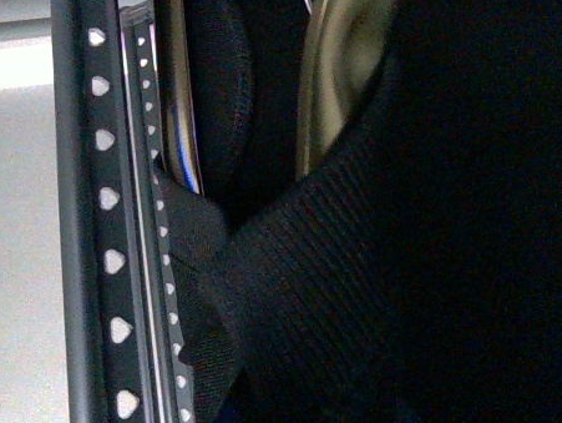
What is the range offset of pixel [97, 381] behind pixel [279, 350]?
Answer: 11.2 inches
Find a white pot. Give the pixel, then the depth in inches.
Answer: No white pot visible
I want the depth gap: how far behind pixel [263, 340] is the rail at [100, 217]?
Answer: 13.3 inches
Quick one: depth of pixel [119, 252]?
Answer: 15.9 inches
